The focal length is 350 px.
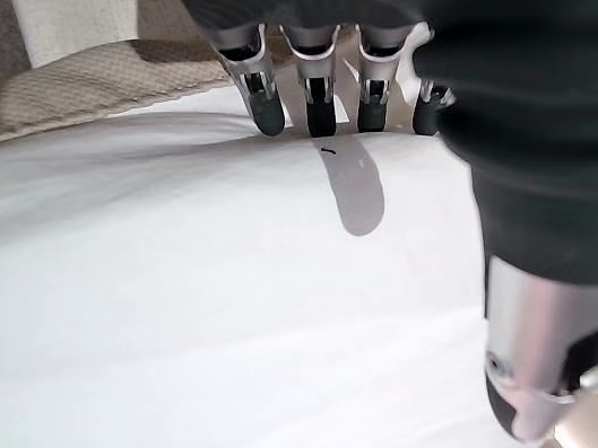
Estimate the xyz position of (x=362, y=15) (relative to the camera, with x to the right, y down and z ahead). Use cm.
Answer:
(1.6, -5.3, 8.8)

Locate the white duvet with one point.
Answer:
(182,307)

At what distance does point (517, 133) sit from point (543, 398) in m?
0.089

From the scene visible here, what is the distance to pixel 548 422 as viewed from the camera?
11.4 centimetres

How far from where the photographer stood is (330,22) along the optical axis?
3.76 inches

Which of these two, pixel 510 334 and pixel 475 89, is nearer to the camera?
pixel 475 89

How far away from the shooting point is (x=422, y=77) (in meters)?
0.077

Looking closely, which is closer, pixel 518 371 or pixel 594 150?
pixel 594 150

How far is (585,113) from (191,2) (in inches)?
3.69

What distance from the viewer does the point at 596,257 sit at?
0.073m

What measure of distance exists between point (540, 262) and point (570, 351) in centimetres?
3.3

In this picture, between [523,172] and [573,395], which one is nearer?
[523,172]

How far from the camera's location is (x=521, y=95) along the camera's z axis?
0.195 feet

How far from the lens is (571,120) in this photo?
5.7cm

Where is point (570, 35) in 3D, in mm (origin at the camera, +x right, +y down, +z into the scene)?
(41, -29, 51)

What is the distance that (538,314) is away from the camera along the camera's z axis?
8.9 cm

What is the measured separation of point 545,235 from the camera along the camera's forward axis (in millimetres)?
75
